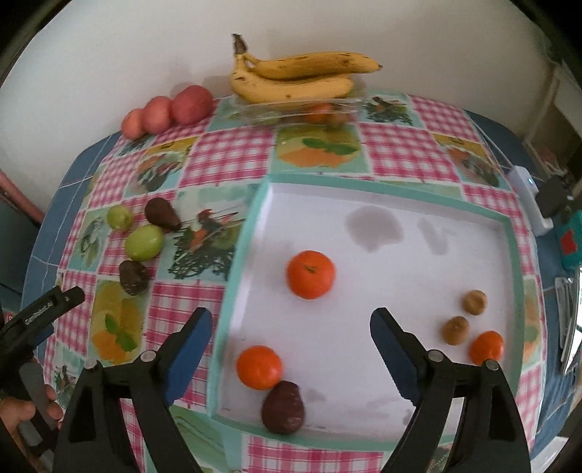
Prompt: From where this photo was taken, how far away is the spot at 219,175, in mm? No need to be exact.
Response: Approximately 260 millimeters

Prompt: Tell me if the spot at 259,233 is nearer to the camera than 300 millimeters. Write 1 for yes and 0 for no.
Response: 1

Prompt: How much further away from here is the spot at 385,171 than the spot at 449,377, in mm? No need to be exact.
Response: Approximately 178 millimeters

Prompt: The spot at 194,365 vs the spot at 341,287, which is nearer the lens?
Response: The spot at 194,365

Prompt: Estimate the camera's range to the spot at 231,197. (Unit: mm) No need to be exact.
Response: Approximately 247 millimeters

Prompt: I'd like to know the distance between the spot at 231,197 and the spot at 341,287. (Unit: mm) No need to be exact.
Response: Approximately 157 millimeters

